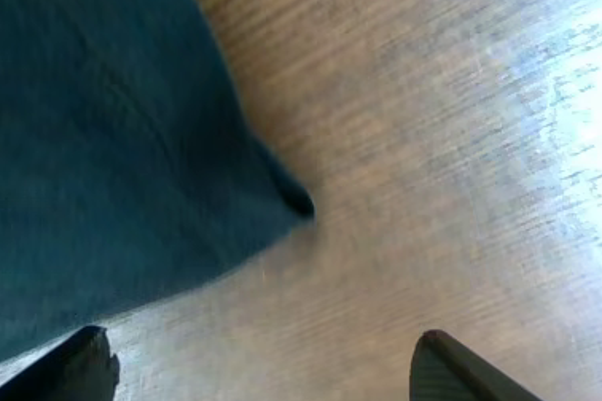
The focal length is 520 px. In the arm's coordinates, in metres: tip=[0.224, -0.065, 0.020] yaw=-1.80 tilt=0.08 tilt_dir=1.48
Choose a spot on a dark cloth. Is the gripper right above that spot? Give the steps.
Dark cloth: pixel (19, 177)
Spot straight below the gripper: (272, 255)
Gap right in the picture ≈ -0.059 m
Gap up in the picture ≈ 0.018 m
Picture right, in the arm's axes = (cos(yaw), sin(yaw)) = (cos(-1.80), sin(-1.80)) = (-0.227, -0.974)
Picture up, in the arm's axes = (-sin(yaw), cos(yaw)) = (0.974, -0.227)
Move = gap right * picture right + gap up * picture up = -0.059 * (-0.227, -0.974) + 0.018 * (0.974, -0.227) = (0.031, 0.053) m
Goal = tip + move = (0.224, -0.065) + (0.031, 0.053) = (0.255, -0.012) m
Distance to move = sqrt(0.031^2 + 0.053^2) = 0.061 m
Lined up (within 0.02 m)? 0.061 >= 0.02, so no
